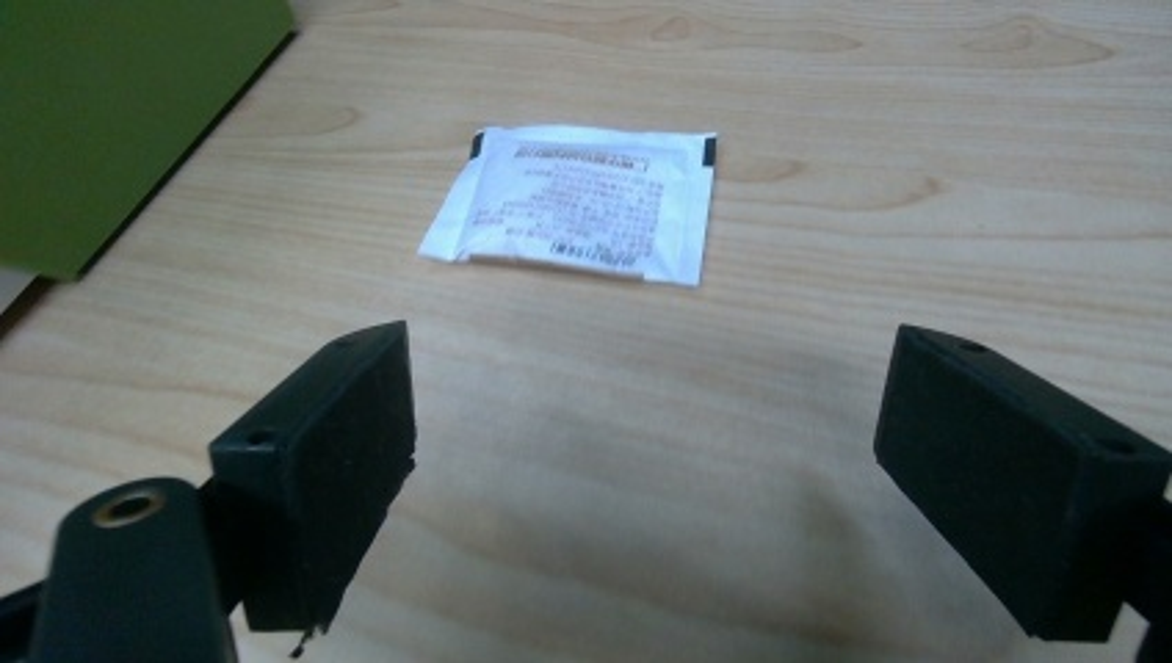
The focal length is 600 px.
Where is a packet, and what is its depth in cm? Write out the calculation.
Position in the image: (570, 197)
Edges: (455, 184), (705, 210)
Size in the image = √((705 − 455)² + (210 − 184)²) = 251 px
True size ≈ 6.8 cm
Distance = focal length × true size ÷ size in the image = 600 × 6.8 ÷ 251 = 16.3 cm
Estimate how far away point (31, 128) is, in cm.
14.3
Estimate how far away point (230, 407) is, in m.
0.136
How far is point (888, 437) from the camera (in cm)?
9.1
